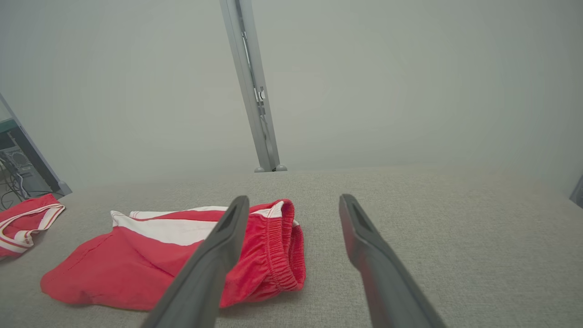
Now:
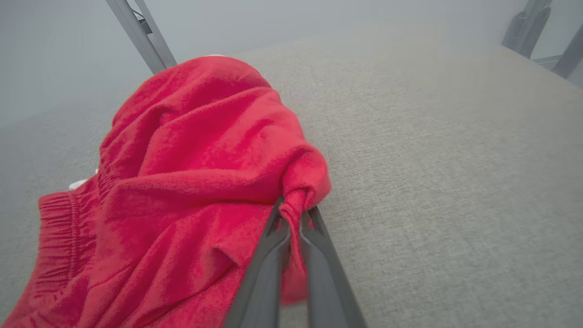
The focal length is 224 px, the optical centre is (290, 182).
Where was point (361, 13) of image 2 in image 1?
[439, 144]
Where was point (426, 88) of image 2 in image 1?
[514, 249]
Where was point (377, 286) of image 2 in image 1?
out of view
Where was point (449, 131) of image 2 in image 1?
[537, 295]
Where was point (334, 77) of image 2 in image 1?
[432, 219]
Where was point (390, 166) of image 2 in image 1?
[490, 317]
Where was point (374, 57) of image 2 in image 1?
[465, 207]
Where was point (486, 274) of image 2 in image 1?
out of view
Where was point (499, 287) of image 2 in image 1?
out of view
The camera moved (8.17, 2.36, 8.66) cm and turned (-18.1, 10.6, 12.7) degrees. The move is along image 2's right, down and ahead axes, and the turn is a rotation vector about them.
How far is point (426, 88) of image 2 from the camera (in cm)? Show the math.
Same point in image 1: (514, 249)
Lens distortion: too large to triangulate
Depth ≈ 19.6 cm
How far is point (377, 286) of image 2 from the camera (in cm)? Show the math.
Same point in image 1: out of view, so can't triangulate
Depth ≈ 10.9 cm
